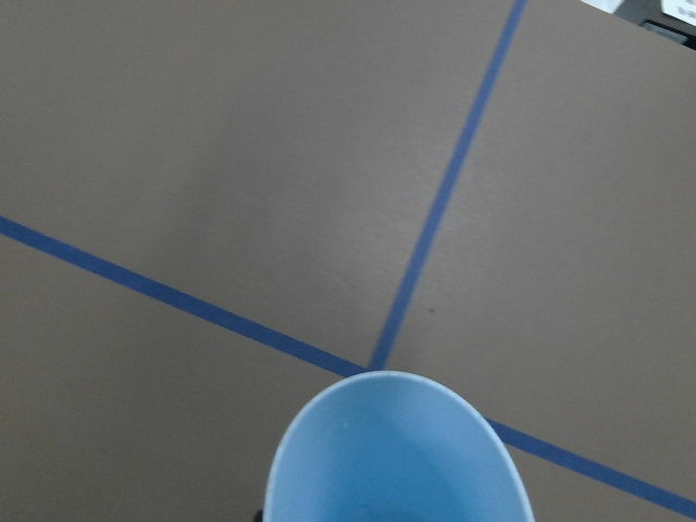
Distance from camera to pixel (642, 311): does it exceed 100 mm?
Yes.
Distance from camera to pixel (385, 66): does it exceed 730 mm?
No.
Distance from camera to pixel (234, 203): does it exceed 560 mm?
No.
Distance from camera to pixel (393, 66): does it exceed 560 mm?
No.
